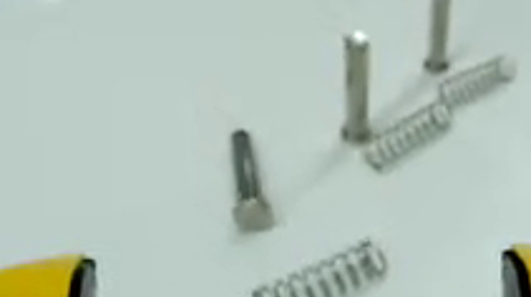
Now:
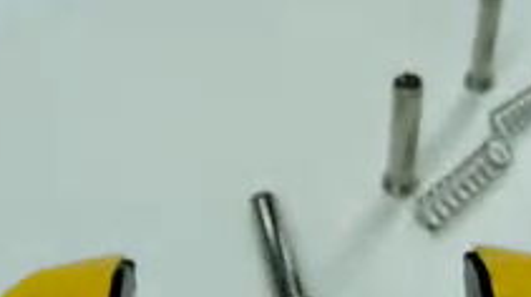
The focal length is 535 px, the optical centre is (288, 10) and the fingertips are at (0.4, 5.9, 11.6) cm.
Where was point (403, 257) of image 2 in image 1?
[352, 186]
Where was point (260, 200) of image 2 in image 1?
[237, 136]
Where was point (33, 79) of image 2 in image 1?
[59, 52]
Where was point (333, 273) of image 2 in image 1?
[293, 195]
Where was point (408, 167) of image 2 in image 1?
[362, 119]
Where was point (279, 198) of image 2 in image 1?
[252, 135]
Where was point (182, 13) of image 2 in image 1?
[191, 7]
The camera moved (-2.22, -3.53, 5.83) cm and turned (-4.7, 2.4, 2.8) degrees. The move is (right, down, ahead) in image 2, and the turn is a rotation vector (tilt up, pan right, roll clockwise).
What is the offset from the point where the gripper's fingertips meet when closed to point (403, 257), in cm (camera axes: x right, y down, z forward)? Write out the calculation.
In image 1: (352, 186)
Lens distortion: too large to triangulate
Depth ≈ 18.7 cm
Right of the camera ≈ 4.5 cm
Down from the camera ≈ 9.5 cm
Offset = (right, down, depth) - fingertips = (4.5, 9.5, 18.7) - (0.4, 5.9, 11.6) = (4.1, 3.6, 7.1) cm
Between the fingers? no
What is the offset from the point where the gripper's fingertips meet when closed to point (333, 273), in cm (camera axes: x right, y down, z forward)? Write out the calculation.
In image 1: (293, 195)
Lens distortion: too large to triangulate
Depth ≈ 18.4 cm
Right of the camera ≈ 1.7 cm
Down from the camera ≈ 9.9 cm
Offset = (right, down, depth) - fingertips = (1.7, 9.9, 18.4) - (0.4, 5.9, 11.6) = (1.3, 4.0, 6.8) cm
Between the fingers? no
